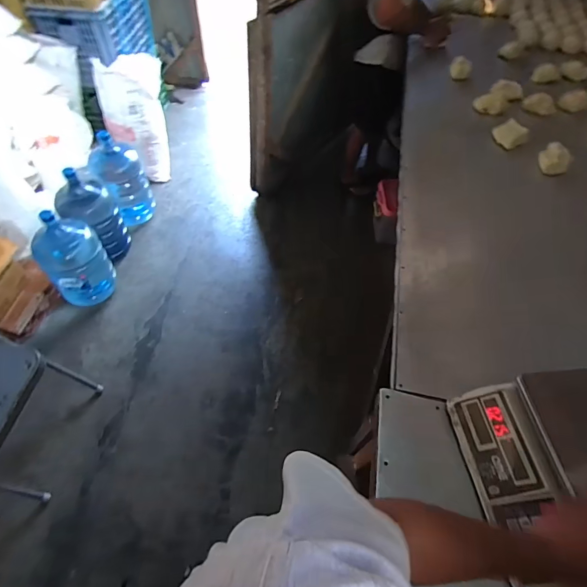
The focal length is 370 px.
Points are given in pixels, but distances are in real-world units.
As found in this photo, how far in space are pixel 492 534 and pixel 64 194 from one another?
6.351ft

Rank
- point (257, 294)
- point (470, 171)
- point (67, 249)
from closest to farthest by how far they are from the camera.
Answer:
point (470, 171)
point (67, 249)
point (257, 294)

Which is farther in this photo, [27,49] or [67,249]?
[27,49]

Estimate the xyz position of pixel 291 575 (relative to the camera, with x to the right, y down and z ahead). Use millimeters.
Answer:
(-1, 111, 138)

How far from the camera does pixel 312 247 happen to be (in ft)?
6.949

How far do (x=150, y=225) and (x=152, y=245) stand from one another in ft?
0.400

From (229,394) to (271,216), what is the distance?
137.2 cm

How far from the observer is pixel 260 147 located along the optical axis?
204.5cm

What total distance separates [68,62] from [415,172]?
220.1cm

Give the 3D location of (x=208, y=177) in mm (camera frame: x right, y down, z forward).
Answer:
(-571, -761, 2452)

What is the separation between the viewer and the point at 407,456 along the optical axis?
0.697m

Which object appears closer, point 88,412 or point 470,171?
point 470,171

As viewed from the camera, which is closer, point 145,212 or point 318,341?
point 318,341

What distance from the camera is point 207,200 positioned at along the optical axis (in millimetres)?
2288

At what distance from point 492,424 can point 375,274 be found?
1608 mm

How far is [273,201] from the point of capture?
2510 mm

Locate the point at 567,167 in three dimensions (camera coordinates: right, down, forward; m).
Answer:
(0.835, -0.380, 1.202)

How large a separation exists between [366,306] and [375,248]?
363mm

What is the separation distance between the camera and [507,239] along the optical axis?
43.67 inches

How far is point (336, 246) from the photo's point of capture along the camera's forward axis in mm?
2623

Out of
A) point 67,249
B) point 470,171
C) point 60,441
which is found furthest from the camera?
point 67,249

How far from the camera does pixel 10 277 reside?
1632 mm

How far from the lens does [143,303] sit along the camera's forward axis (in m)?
1.773
